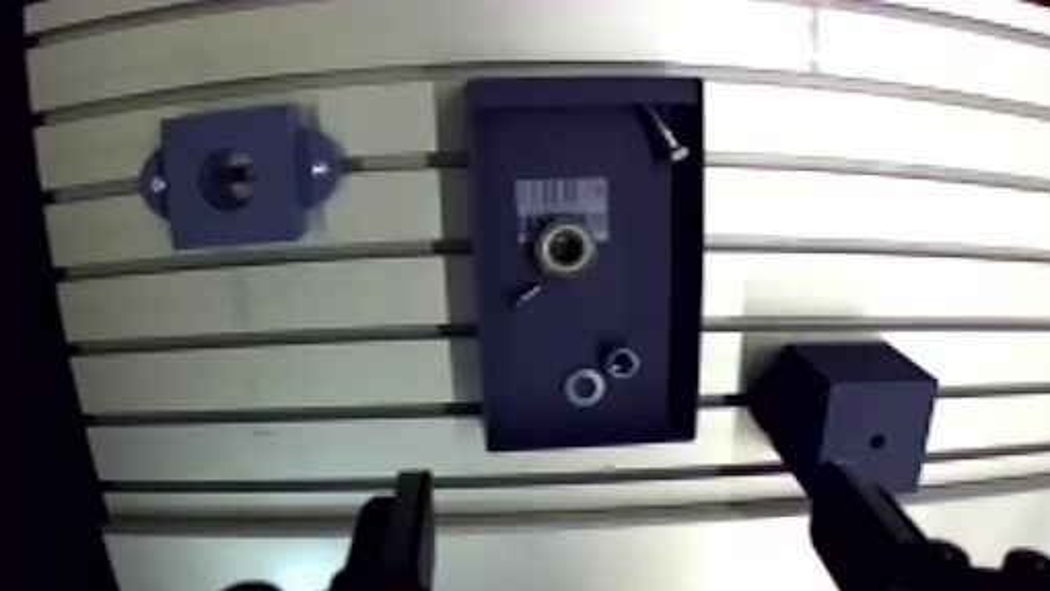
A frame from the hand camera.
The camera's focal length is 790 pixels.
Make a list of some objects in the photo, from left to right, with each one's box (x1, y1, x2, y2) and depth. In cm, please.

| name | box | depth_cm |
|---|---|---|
| dark blue box | [465, 78, 704, 451] | 46.2 |
| small metal ring | [535, 220, 597, 278] | 43.0 |
| small metal ring | [564, 369, 607, 408] | 46.9 |
| small metal ring | [603, 346, 642, 379] | 46.1 |
| dark blue box | [747, 342, 937, 494] | 40.8 |

